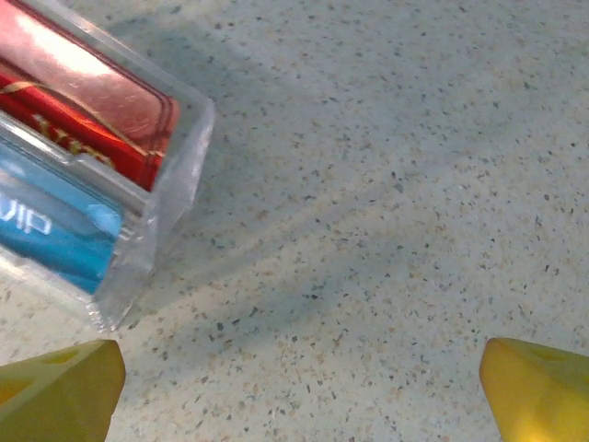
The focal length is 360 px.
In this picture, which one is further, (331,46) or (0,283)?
(331,46)

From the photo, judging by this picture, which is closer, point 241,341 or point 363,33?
point 241,341

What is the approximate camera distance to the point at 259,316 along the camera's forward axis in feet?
0.517

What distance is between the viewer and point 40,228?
11.7cm

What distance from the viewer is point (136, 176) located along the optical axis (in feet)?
0.381

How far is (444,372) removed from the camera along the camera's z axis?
17.2 centimetres

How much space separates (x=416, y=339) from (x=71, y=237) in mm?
150

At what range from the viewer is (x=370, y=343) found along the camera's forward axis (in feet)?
0.546

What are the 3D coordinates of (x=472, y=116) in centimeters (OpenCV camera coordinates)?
(9.7, -6.0, 19.7)

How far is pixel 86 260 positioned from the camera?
0.120 m

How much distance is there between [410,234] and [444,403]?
8.2cm

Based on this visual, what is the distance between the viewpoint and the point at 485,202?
0.191 metres

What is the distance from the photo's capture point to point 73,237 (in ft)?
0.378

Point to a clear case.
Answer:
[175,198]

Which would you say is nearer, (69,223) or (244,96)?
(69,223)

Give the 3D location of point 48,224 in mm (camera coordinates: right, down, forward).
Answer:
(-80, 0, 115)

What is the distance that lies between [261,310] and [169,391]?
0.049 meters

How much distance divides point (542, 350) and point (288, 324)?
0.326ft
